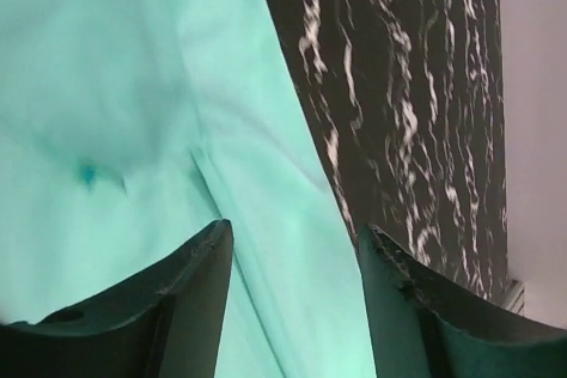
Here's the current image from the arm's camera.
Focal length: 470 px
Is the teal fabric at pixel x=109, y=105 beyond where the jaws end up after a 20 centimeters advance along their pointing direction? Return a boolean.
False
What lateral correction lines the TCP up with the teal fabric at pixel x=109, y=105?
9.8 centimeters to the left.
